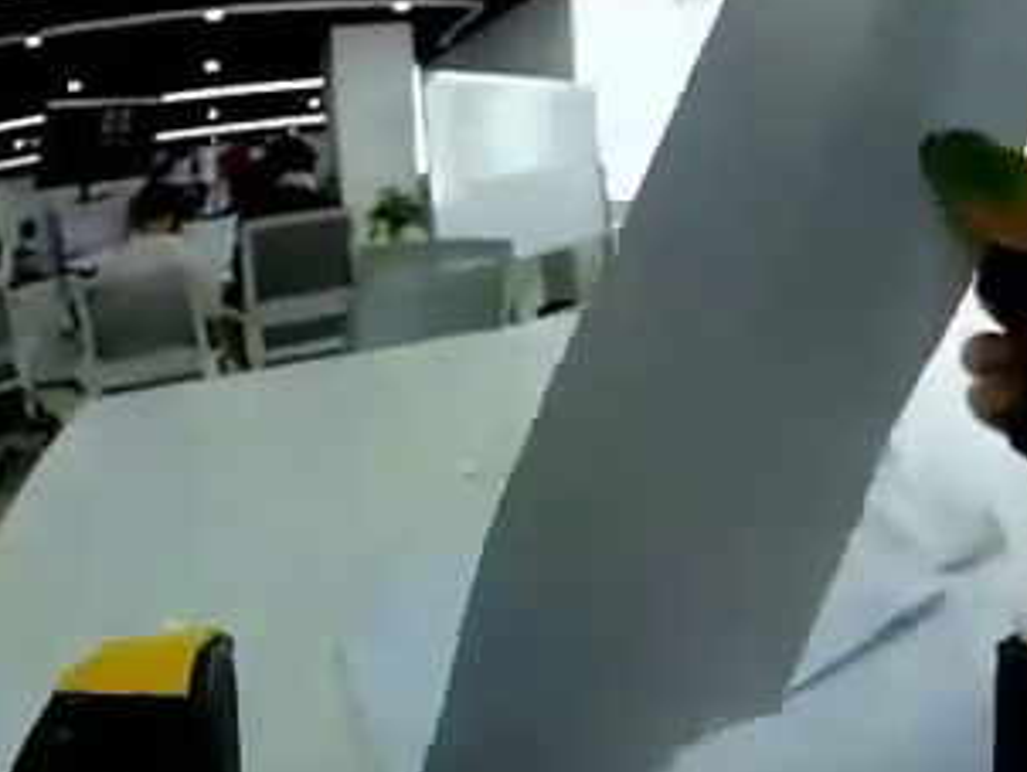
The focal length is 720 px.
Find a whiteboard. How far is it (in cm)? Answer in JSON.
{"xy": [518, 175], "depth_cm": 232.0}
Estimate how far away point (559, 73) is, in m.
5.14
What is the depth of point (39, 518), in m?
0.47
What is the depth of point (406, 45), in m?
5.75
